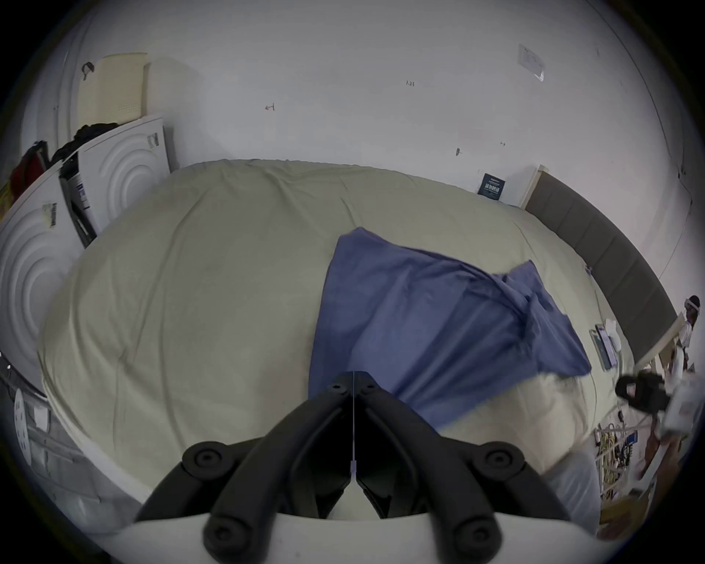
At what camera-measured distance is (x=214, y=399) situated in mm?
181

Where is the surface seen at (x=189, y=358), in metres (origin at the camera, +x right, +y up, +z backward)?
(-0.212, -0.098, -0.205)

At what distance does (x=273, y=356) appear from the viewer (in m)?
0.234

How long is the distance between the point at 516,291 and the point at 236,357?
0.506 metres

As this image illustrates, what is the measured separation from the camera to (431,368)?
246mm

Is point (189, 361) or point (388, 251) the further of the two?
point (388, 251)

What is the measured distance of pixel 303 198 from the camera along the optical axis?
0.523 meters

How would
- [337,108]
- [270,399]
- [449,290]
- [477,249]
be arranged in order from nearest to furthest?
[270,399]
[449,290]
[477,249]
[337,108]

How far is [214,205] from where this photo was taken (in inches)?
18.13

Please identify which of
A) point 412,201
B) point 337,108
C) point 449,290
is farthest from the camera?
point 337,108

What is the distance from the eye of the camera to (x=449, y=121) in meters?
0.780

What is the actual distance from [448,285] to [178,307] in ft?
1.495

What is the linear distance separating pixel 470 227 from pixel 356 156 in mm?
672

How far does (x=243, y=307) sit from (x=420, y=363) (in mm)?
256

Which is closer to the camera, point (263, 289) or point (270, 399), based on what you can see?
point (270, 399)

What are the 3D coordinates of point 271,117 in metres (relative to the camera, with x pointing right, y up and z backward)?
(-0.397, 0.807, -0.757)

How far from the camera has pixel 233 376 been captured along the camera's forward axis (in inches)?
8.09

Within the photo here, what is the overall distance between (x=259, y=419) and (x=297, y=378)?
0.066 metres

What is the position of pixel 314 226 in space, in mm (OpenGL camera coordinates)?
(-83, 122, -434)

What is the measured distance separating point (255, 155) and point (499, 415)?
1.292m

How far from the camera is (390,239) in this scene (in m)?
0.440

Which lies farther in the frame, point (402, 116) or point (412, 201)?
point (402, 116)

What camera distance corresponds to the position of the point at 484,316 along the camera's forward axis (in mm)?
317
